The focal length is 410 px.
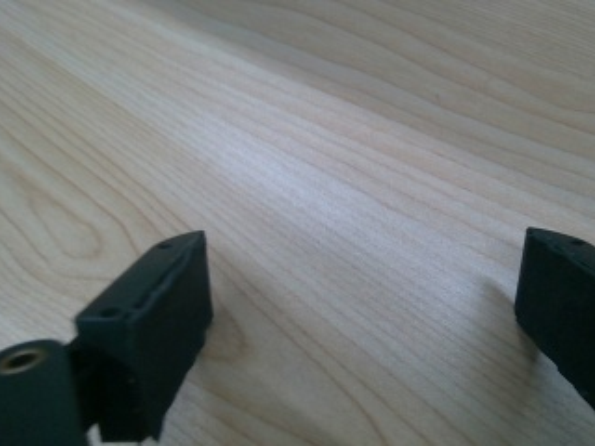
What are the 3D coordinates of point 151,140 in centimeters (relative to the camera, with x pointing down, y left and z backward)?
(-2.7, 4.7, -13.5)

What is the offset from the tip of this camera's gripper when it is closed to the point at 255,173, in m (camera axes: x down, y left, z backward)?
(-0.022, 0.030, -0.015)

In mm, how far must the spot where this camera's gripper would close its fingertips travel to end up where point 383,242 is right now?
7

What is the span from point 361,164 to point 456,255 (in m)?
0.040

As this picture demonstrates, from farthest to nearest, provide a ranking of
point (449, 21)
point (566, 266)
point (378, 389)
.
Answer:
point (449, 21), point (378, 389), point (566, 266)

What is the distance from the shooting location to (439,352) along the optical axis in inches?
3.81

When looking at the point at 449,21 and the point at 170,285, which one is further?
the point at 449,21

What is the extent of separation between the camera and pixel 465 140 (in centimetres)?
12.8

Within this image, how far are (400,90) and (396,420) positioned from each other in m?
0.106

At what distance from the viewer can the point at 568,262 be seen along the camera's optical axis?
6.9 cm

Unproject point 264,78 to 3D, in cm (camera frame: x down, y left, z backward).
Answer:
(-5.2, 1.1, -14.6)

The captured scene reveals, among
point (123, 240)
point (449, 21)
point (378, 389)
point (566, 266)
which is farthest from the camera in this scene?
point (449, 21)

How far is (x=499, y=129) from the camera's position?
12.9 centimetres

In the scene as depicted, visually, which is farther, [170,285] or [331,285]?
[331,285]

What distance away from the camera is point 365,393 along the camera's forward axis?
9.4 centimetres

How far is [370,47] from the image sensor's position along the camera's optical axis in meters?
0.152

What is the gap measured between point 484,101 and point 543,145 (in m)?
0.025

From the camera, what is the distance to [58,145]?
13.7 cm

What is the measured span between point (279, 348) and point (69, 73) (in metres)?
0.128

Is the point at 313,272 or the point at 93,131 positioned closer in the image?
the point at 313,272

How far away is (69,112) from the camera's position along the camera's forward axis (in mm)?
144

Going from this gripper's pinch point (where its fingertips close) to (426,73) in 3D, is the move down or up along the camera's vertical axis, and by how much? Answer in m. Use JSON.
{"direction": "up", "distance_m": 0.061}

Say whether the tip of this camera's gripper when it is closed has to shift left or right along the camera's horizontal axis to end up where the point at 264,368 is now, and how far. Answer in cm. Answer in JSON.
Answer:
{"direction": "left", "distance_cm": 2.5}

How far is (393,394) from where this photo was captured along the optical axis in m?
0.093

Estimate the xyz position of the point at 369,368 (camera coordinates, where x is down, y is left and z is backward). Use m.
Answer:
(0.035, -0.017, -0.096)

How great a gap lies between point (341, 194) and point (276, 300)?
3.7cm
